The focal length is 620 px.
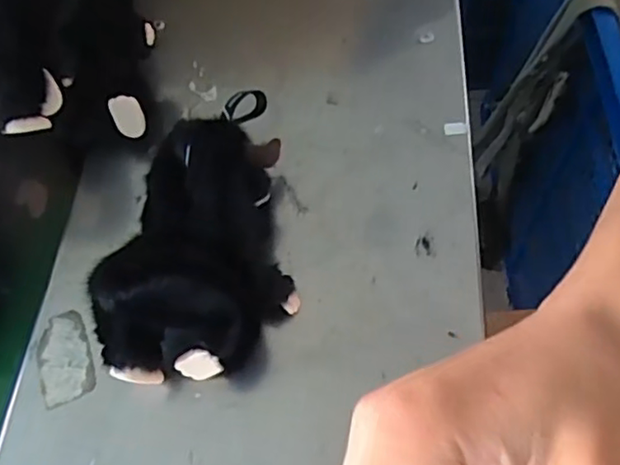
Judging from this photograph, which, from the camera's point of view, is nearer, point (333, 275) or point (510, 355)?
point (510, 355)

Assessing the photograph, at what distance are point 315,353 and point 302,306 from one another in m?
0.03

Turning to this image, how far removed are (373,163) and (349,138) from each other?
0.02 metres

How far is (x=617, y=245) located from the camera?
0.764 ft

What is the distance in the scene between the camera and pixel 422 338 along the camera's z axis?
0.32m

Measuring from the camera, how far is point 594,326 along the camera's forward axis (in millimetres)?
193

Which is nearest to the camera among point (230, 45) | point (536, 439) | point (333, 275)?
point (536, 439)

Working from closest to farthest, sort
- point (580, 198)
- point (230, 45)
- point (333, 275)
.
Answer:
1. point (333, 275)
2. point (230, 45)
3. point (580, 198)

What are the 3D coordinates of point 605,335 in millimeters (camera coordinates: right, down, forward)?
(91, 32, 189)

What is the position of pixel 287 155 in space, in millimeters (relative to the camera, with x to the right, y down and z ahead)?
(-14, -47, 375)

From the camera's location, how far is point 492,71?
47.06 inches

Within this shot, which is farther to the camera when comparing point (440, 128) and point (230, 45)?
point (230, 45)

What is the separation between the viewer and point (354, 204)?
0.36 m

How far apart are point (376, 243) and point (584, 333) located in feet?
0.55

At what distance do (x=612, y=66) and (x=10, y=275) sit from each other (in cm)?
62.8

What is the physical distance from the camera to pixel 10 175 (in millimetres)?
354

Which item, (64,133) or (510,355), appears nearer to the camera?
(510,355)

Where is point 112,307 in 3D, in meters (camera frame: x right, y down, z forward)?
(-0.090, 0.034, 0.282)

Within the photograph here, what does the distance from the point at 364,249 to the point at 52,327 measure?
17.5 centimetres

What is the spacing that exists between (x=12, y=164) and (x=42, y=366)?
0.12 meters

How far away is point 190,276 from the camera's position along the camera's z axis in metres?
0.29

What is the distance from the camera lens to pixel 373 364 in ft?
1.02

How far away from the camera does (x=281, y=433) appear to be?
0.981 ft
